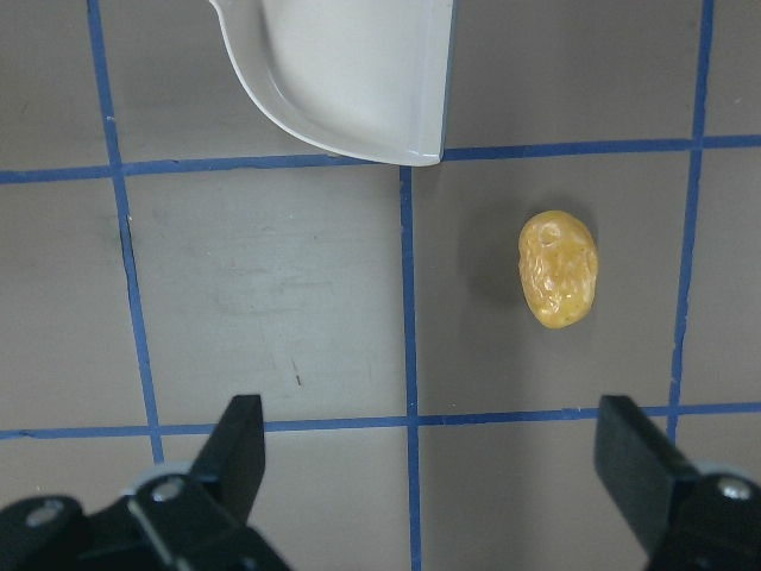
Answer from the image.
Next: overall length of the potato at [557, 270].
9.3 cm
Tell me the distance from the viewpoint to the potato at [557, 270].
43.2 cm
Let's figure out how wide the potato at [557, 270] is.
6.1 cm
